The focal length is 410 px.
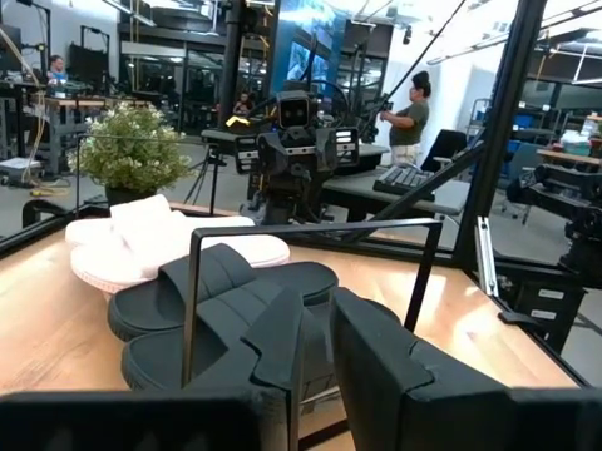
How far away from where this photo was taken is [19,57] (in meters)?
3.720

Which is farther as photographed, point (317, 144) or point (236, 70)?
point (236, 70)

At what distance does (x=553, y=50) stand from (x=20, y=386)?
6053mm

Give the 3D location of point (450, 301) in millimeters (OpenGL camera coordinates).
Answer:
(232, -119, -645)

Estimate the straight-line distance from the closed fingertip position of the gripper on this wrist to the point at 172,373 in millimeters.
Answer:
206

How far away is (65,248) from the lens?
0.585 metres

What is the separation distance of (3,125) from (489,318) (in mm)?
4885

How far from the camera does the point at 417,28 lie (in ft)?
17.054

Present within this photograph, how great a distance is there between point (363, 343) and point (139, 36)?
573.7cm

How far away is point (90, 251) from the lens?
42.3 centimetres

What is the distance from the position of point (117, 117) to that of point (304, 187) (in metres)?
0.341

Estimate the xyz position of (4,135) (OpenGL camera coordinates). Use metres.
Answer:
(-3.083, 0.933, -4.002)

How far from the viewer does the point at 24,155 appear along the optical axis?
4.123 metres

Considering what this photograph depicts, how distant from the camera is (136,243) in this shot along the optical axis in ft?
1.397

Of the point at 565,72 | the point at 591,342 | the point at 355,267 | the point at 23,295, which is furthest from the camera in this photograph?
the point at 565,72

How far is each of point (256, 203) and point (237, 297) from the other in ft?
1.844

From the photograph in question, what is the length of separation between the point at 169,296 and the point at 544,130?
582.7cm

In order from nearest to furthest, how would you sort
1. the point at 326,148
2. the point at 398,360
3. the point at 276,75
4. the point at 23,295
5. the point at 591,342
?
the point at 398,360, the point at 23,295, the point at 326,148, the point at 276,75, the point at 591,342

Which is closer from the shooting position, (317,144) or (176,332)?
(176,332)

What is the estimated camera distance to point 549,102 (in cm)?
512.3

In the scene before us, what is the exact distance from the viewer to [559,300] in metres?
0.816

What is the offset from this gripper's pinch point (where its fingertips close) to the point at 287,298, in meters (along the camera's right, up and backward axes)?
(-0.007, 0.003, 0.014)

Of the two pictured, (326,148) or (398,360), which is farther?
(326,148)

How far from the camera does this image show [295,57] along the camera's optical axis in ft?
4.079

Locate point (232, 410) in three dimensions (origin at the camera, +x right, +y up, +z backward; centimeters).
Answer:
(-0.6, -1.6, -3.4)

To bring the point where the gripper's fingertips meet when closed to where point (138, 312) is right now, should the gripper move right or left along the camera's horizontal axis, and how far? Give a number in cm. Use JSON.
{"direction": "left", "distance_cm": 13.9}

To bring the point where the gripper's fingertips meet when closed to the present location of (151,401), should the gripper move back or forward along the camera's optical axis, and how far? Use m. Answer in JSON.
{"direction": "back", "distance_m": 0.076}
